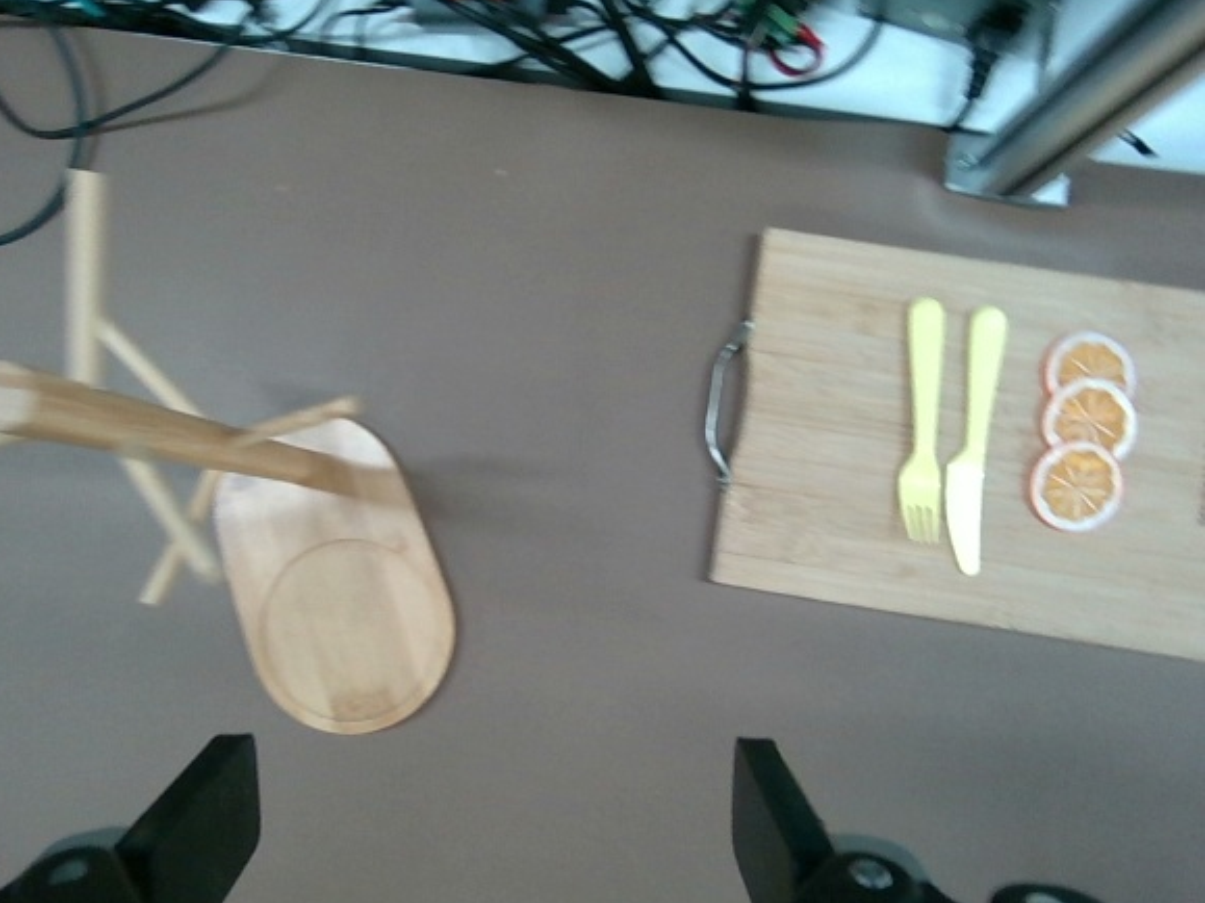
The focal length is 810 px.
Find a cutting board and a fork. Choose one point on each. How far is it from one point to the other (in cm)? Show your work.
Cutting board: at (810, 512), depth: about 52.2 cm
Fork: at (920, 475), depth: about 51.4 cm
Offset in the image plane: about 7.3 cm
Depth offset = 52.2 - 51.4 = 0.8 cm
Total distance = sqrt(offset in the image plane^2 + depth offset^2) = sqrt(7.3^2 + 0.8^2) = 7.3 cm
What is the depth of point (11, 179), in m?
0.57
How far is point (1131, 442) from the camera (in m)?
0.51
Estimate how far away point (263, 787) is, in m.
0.54
